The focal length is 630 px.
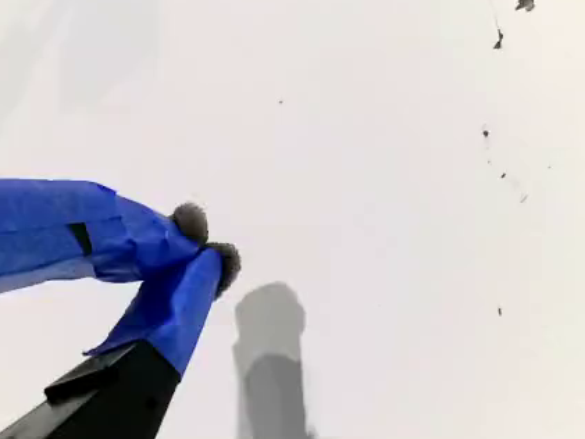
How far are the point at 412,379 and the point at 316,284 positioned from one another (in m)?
0.032

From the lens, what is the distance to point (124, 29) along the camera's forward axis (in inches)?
9.18

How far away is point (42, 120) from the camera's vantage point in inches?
10.08

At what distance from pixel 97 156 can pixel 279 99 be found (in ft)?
0.274

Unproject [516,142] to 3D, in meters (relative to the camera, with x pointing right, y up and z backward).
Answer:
(0.044, 0.015, -0.127)

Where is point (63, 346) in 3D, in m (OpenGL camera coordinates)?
(-0.075, -0.041, -0.204)

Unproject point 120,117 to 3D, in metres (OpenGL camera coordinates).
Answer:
(-0.061, 0.036, -0.219)

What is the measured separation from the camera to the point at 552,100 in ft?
0.408

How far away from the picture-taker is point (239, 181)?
0.174 metres

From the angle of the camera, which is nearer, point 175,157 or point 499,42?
point 499,42

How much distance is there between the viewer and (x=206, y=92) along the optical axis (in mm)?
193

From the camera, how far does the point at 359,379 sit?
137 millimetres

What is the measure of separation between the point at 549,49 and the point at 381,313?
0.064m

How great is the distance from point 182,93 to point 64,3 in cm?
11.1

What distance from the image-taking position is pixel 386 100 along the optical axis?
14.9 centimetres

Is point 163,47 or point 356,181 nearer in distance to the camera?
point 356,181

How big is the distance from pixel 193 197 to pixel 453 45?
0.084 m

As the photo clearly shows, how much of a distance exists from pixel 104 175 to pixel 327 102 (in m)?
0.094

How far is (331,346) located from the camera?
0.143 metres

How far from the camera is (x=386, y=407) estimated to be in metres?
0.131
